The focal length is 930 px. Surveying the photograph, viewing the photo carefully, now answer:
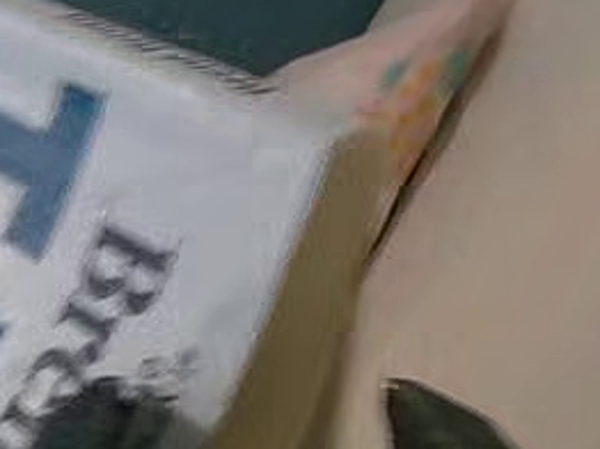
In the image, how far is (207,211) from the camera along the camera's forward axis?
111 millimetres

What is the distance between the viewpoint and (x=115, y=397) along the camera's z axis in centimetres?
10.4

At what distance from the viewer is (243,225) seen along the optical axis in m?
0.11

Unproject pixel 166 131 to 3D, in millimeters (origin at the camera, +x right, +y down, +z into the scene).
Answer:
(-17, -11, 116)

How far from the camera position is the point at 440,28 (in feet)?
2.85

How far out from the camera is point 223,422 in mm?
103

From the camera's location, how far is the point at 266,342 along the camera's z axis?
106 mm

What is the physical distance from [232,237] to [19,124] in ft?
0.12

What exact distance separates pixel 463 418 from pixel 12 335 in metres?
0.06

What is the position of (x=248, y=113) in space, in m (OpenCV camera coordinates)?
(-0.006, -0.013, 0.113)

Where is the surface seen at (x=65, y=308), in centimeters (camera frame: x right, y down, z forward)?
(-3.0, 1.1, 11.4)

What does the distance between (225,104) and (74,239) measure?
2.6 cm

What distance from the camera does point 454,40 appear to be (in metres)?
0.87

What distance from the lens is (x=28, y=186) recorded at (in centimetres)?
12.1

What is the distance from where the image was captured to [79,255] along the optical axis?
0.381 ft
